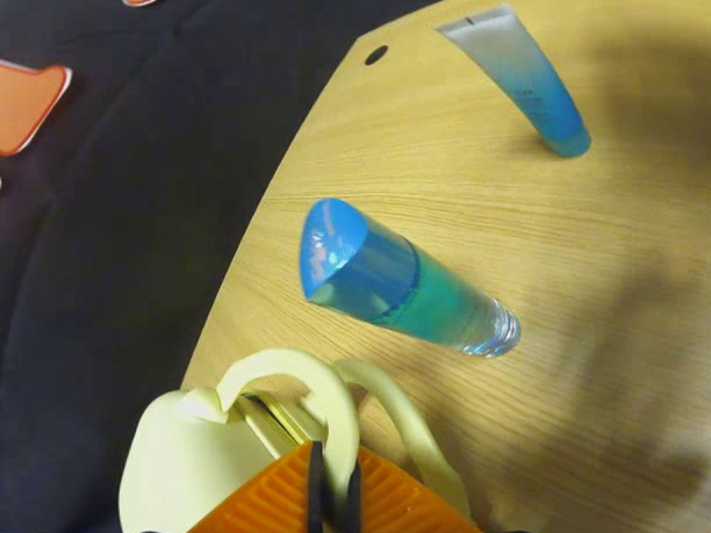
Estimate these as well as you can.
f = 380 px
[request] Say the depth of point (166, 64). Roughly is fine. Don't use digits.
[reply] Forty-four centimetres
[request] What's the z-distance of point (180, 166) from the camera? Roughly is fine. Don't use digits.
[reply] Fifty-one centimetres
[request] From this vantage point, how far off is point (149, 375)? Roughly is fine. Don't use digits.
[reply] Fifty-six centimetres
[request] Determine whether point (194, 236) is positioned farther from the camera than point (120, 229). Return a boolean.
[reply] True
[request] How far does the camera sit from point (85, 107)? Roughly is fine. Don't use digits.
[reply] Thirty-eight centimetres
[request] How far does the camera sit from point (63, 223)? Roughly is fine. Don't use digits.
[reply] Forty-two centimetres
